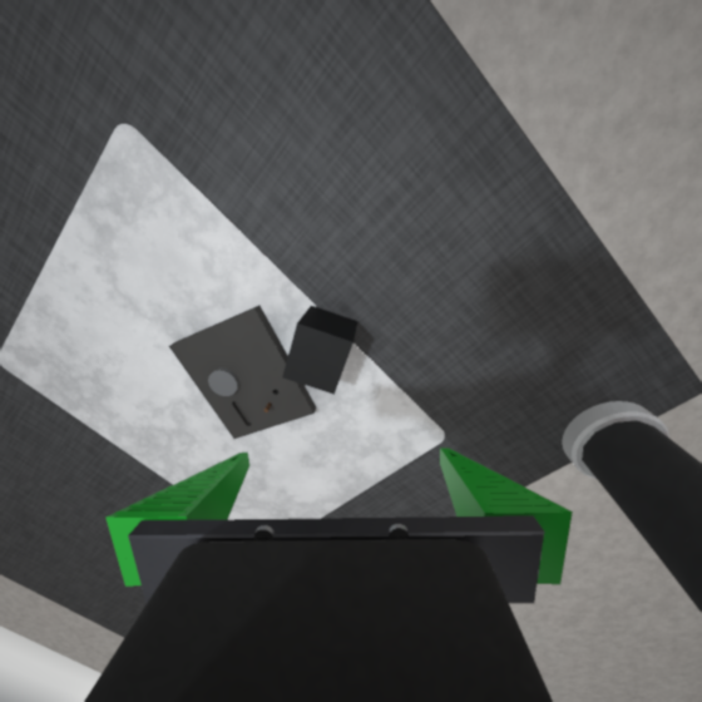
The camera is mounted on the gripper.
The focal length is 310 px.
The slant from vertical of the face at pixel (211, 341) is 90°.
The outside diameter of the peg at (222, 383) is 3 cm.
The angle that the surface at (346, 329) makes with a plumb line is 0°.
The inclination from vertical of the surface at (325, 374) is 90°.
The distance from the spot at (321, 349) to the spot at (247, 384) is 12 cm.
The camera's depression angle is 65°.
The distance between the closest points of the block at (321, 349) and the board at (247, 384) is 1 cm.
